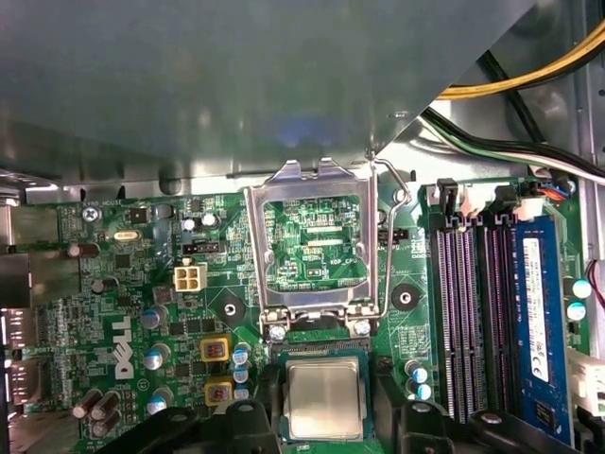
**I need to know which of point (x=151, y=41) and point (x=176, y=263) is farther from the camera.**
point (x=176, y=263)

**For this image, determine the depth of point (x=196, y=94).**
~7.2 cm

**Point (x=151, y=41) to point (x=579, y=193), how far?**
~18.3 cm

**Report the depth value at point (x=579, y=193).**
~16.4 cm

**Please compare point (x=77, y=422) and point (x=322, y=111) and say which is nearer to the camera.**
point (x=322, y=111)

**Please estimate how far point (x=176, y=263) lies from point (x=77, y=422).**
~7.7 cm

